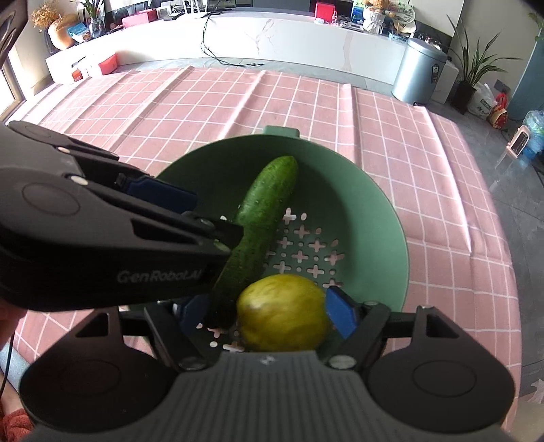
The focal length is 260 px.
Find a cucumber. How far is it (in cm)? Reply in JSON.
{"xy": [258, 218], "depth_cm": 19.5}
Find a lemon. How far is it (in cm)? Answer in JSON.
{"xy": [284, 313], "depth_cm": 13.2}
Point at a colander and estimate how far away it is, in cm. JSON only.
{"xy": [367, 218], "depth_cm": 19.7}
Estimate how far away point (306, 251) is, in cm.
24.1
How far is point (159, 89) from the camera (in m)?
0.406
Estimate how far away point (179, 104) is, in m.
0.377
